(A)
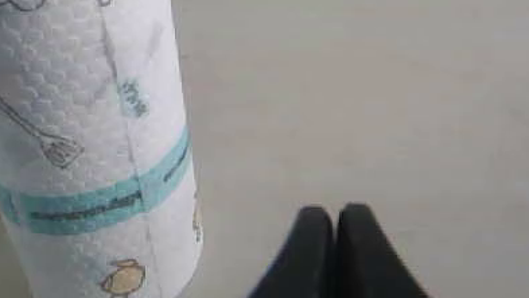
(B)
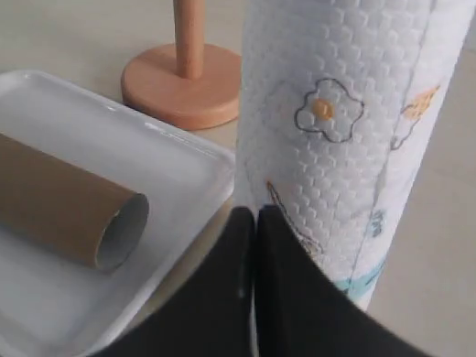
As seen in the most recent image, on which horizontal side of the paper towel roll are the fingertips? left
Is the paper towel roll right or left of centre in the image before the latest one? left
